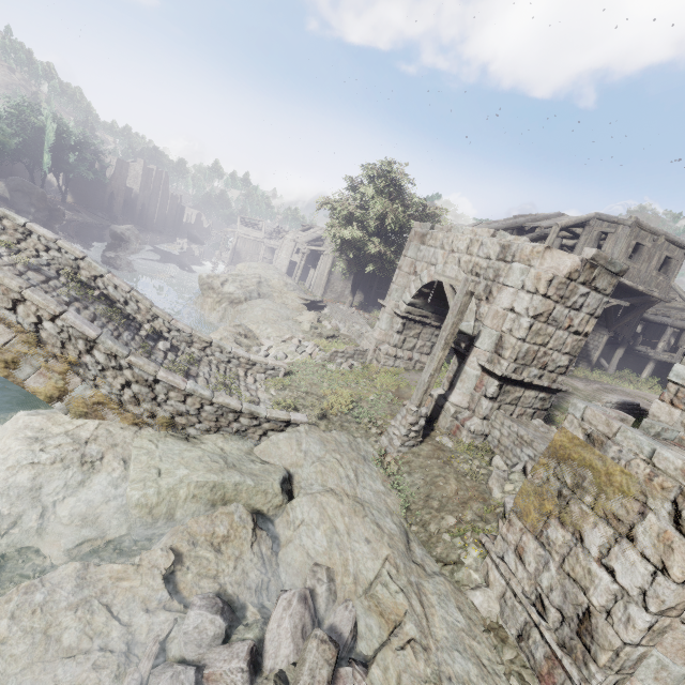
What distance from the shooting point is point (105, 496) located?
22.0ft

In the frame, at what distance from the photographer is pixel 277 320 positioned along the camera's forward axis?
1991 cm

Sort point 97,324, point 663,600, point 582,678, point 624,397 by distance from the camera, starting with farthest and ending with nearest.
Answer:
point 624,397
point 97,324
point 582,678
point 663,600

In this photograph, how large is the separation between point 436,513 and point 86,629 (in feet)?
20.4

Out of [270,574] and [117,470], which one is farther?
[117,470]

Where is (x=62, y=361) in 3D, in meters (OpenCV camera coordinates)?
(-5.96, 0.40, 7.29)

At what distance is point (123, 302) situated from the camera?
10.6 meters

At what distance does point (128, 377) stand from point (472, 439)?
897 centimetres

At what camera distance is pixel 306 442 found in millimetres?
8836

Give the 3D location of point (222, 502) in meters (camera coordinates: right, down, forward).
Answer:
(-2.38, 3.16, 6.76)

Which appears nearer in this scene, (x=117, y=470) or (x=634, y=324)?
(x=117, y=470)

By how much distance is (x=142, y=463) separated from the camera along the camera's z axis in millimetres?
6953

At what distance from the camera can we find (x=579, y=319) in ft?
31.5

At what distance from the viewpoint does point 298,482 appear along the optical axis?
7.83 m

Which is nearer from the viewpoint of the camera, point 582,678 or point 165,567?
point 582,678

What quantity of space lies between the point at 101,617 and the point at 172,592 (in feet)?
2.94

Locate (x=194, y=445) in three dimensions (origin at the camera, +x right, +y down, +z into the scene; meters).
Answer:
(-3.45, 2.40, 7.97)

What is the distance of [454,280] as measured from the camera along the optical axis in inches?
348

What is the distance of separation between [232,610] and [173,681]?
1092mm

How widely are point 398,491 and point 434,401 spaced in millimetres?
3740

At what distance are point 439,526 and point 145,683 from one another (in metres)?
5.42

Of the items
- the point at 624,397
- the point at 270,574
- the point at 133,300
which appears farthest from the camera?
the point at 624,397

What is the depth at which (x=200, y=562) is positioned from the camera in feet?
18.3
